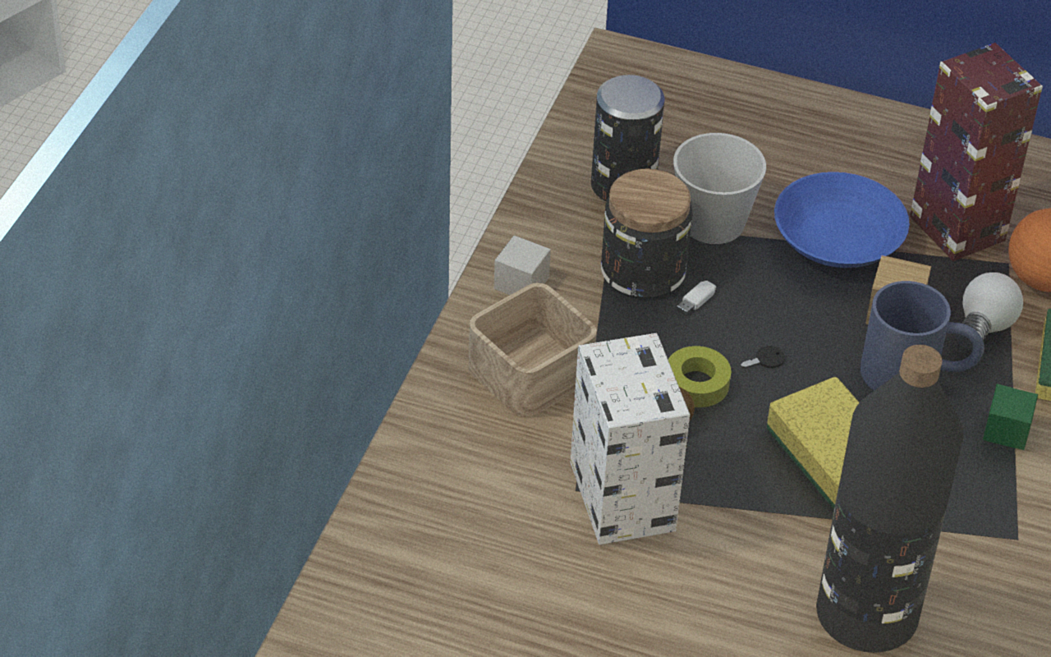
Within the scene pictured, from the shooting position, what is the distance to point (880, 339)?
86.26 inches

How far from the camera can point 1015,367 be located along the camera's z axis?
2263 mm

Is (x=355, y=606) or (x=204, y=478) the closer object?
(x=355, y=606)

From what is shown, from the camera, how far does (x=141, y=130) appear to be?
191.2 centimetres

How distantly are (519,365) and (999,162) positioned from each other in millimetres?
498

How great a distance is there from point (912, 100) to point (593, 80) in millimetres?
363

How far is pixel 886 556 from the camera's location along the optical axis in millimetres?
1933

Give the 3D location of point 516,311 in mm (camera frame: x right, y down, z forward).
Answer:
(-8, -16, 2239)

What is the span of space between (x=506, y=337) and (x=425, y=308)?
65.4 cm

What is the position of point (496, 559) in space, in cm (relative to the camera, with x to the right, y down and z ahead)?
(-2.5, 20.0, 208.0)

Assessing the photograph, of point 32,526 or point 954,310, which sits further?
point 954,310

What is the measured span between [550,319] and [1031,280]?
0.466 m

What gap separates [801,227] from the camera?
2381 millimetres

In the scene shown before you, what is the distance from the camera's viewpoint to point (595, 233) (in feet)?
7.787

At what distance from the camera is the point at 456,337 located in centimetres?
226.7

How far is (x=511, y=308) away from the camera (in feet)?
7.318

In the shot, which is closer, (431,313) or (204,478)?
(204,478)
